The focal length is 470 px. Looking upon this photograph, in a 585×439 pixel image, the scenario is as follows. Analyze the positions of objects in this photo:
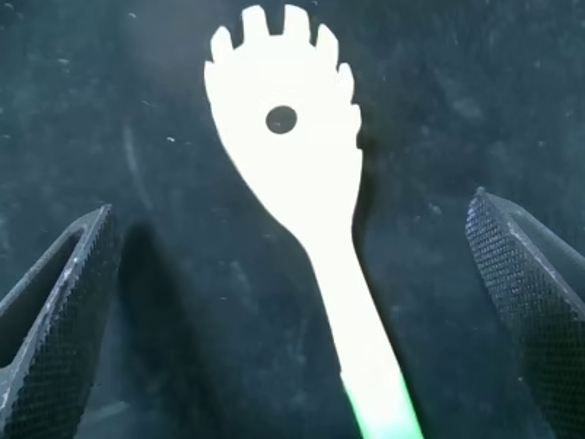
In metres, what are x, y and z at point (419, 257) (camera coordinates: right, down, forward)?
(0.035, 0.011, 0.135)

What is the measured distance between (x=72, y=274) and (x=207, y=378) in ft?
0.17

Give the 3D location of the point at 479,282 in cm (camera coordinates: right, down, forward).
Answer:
(5.2, 1.8, 13.5)

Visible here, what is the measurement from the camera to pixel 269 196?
0.413 feet

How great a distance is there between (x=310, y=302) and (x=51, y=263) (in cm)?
6.7

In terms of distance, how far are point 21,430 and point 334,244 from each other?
3.21 inches

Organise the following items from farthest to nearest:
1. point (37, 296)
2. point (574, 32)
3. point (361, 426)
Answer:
point (574, 32) → point (361, 426) → point (37, 296)

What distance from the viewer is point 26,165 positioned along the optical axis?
129 millimetres

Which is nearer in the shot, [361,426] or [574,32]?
[361,426]

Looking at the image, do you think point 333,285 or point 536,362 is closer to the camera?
point 536,362

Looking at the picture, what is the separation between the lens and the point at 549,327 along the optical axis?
0.09 meters

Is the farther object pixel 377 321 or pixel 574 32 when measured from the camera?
pixel 574 32

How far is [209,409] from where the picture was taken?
12.3 centimetres

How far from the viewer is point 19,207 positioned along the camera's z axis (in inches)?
4.99

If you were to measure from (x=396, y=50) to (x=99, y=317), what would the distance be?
111mm

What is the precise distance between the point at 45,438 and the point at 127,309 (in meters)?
0.05

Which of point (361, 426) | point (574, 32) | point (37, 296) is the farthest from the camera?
point (574, 32)

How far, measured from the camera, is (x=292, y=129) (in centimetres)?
13.1

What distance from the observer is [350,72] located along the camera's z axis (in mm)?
140

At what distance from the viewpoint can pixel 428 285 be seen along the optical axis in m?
0.13

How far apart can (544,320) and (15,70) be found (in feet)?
0.49

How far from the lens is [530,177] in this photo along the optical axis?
5.55 inches

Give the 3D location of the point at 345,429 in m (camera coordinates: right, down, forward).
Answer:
(0.014, 0.056, 0.126)
